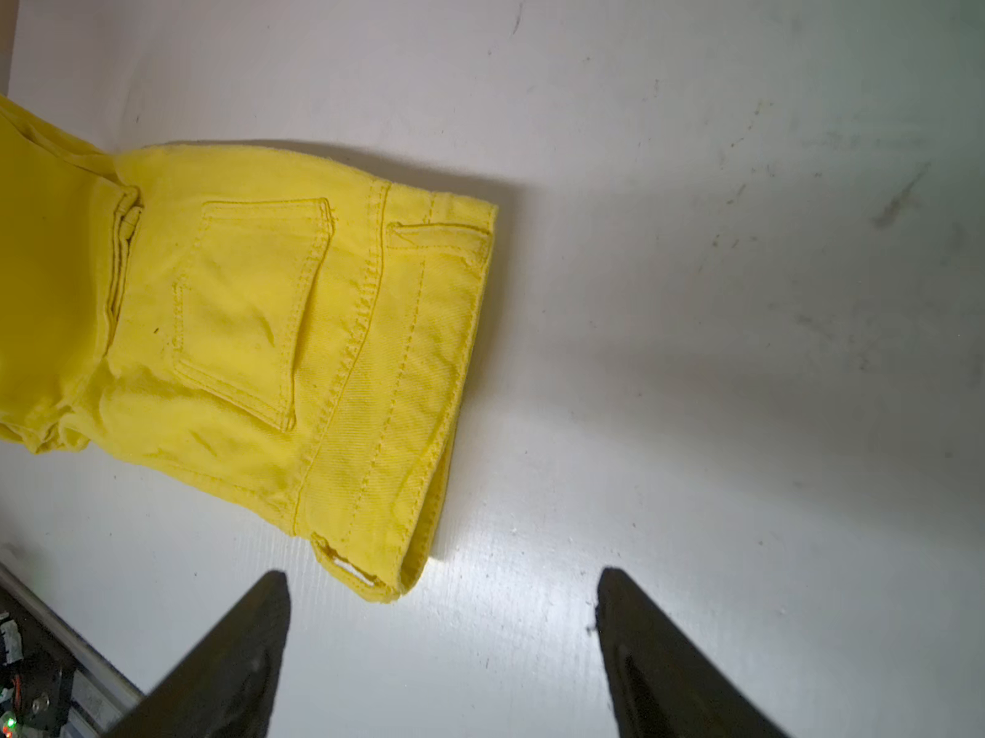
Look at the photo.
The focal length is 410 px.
The forward offset of the waistband at (x=413, y=357) from the gripper's fingertips along the tool axis is 11 centimeters.
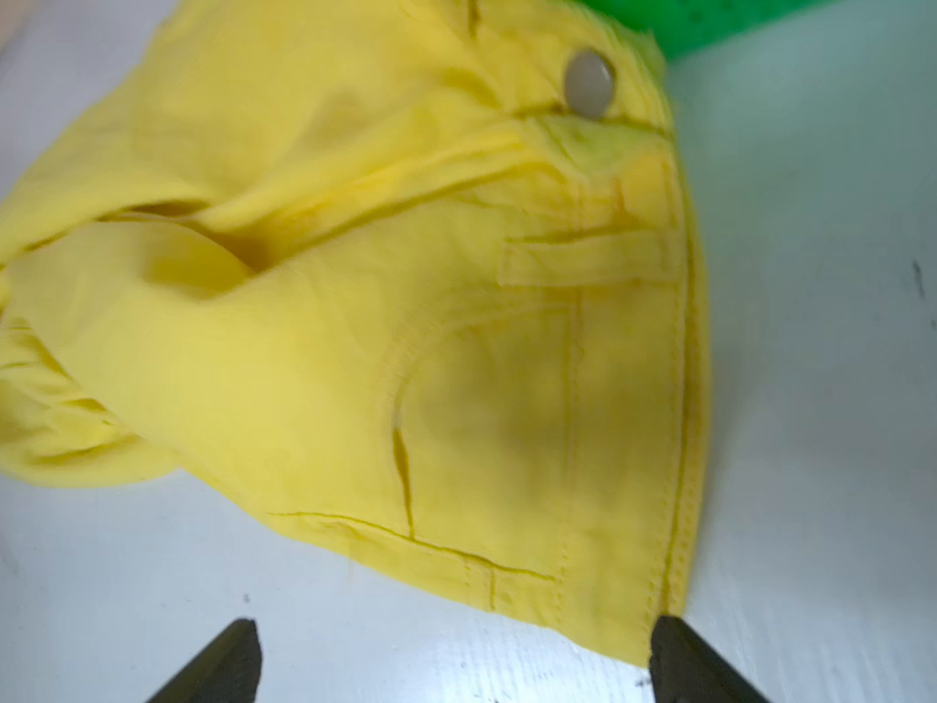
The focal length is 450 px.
The forward offset of the button from the gripper's fingertips along the tool axis is 11 centimeters.
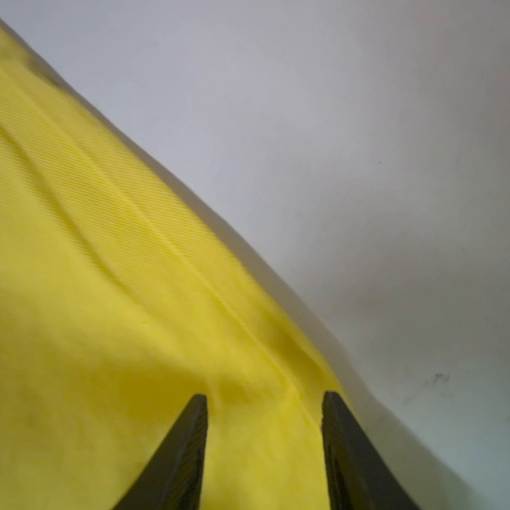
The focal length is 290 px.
The forward offset of the trousers at (x=23, y=264) from the gripper's fingertips along the tool axis is 5 centimeters.
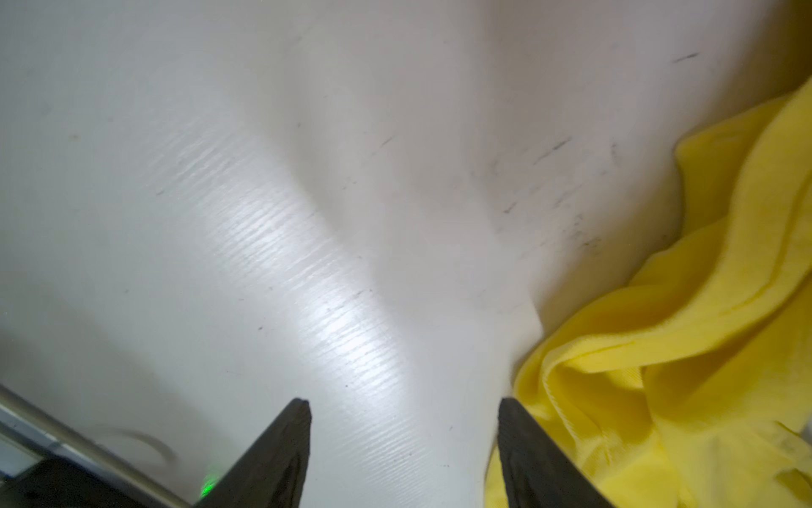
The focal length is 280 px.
The forward offset of the blurred trousers at (x=703, y=352) from the gripper's fingertips along the tool axis is 4 centimeters.
